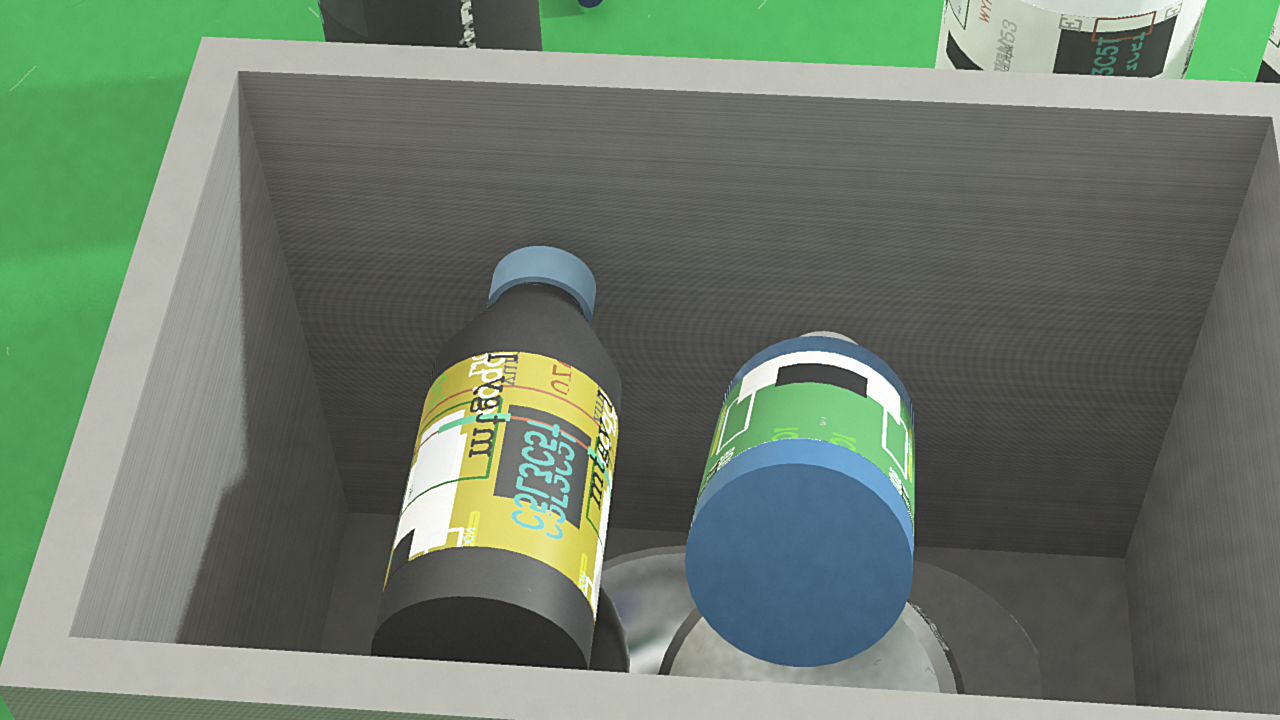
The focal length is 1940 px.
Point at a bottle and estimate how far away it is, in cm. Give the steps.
Position in the image: (509, 481)
Opposite edges: (415, 445), (612, 470)
Span in the image = sqrt((612 - 415)**2 + (470 - 445)**2) = 199 px
Actual span ~ 5.1 cm
Distance = focal length * actual span / span in the image = 1940 * 5.1 / 199 = 49.7 cm
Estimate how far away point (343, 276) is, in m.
0.590
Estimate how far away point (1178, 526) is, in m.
0.593
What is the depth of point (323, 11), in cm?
74.1
